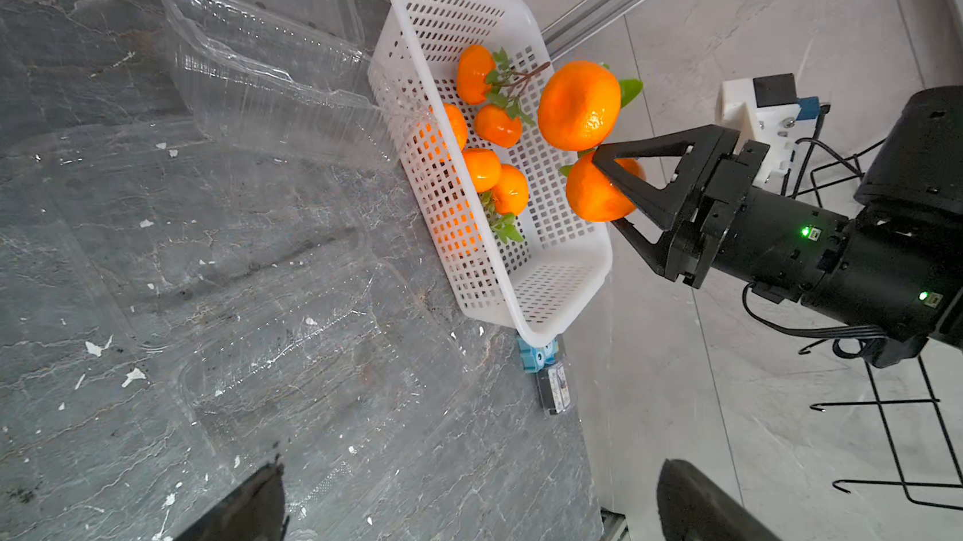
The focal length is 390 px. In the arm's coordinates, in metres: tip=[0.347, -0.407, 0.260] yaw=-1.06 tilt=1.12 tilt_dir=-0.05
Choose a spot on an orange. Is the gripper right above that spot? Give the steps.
Orange: pixel (582, 95)
Where the gripper would land: (199, 464)
Gap right in the image: about 0.126 m
Gap up in the image: about 0.224 m
Image right, in the arm's axes = (cos(yaw), sin(yaw)) = (cos(-1.06), sin(-1.06)) = (0.489, -0.872)
Image up, in the arm's axes = (-sin(yaw), cos(yaw)) = (0.872, 0.489)
Move = gap right * image right + gap up * image up = 0.126 * (0.489, -0.872) + 0.224 * (0.872, 0.489) = (0.257, 0.000) m
Goal = tip + move = (0.347, -0.407) + (0.257, 0.000) = (0.604, -0.407) m
Distance to move = sqrt(0.257^2 + 0.000^2) = 0.257 m
Lined up (within 0.02 m)? 0.257 >= 0.02, so no
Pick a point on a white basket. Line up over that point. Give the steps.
White basket: pixel (529, 284)
Where the gripper would land: (199, 464)
Gap right in the image: about 0.309 m
Gap up in the image: about 0.189 m
Image right, in the arm's axes = (cos(yaw), sin(yaw)) = (cos(-1.06), sin(-1.06)) = (0.489, -0.872)
Image up, in the arm's axes = (-sin(yaw), cos(yaw)) = (0.872, 0.489)
Move = gap right * image right + gap up * image up = 0.309 * (0.489, -0.872) + 0.189 * (0.872, 0.489) = (0.316, -0.177) m
Goal = tip + move = (0.347, -0.407) + (0.316, -0.177) = (0.663, -0.584) m
Distance to move = sqrt(0.316^2 + (-0.177)^2) = 0.362 m
Lined up to begin with (within 0.02 m)? 0.362 >= 0.02, so no
